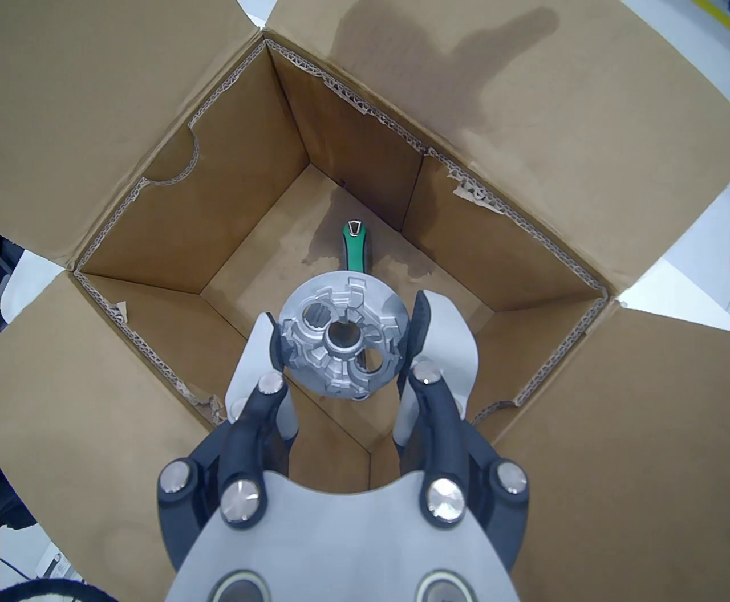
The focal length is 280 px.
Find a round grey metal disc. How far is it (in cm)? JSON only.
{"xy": [338, 318], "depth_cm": 11.8}
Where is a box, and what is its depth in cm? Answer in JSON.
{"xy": [520, 157], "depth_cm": 14.7}
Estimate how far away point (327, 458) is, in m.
0.250
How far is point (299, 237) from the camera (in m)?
0.334
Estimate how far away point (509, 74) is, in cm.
14.0
